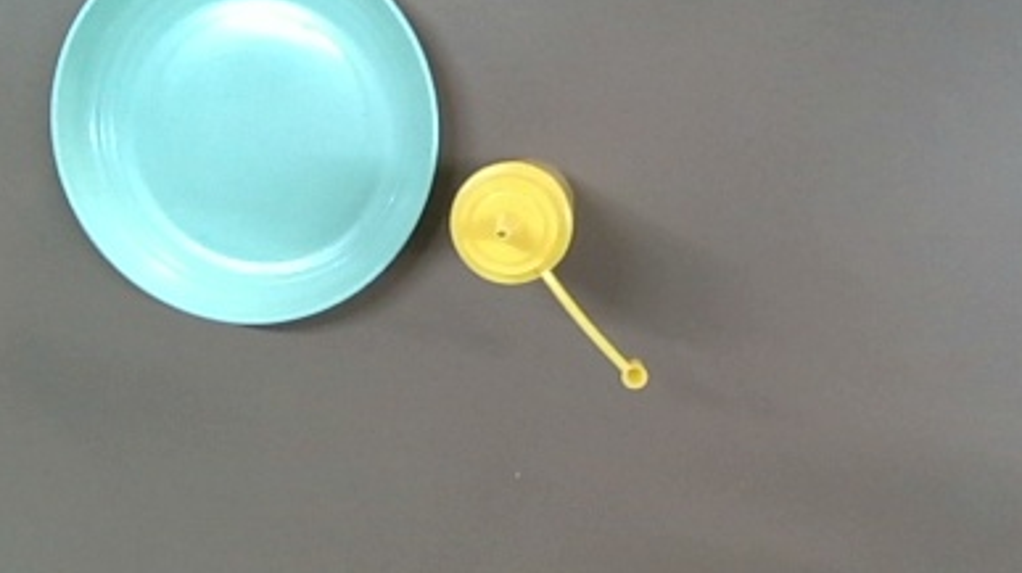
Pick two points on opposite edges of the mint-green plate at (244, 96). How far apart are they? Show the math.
Real span ≈ 19.8 cm
Edges: (51, 125), (437, 125)
Span in pixels = 437 - 51 = 386 px
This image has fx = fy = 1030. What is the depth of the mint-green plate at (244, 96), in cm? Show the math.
Distance from the camera = focal length · real span / span in pixels = 1030 · 19.8 / 386 = 52.8 cm
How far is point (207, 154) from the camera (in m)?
0.538
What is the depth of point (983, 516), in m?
0.550
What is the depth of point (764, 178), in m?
0.530
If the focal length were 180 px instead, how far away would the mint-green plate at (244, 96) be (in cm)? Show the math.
Distance from the camera = focal length · real span / span in pixels = 180 · 19.8 / 386 = 9.2 cm
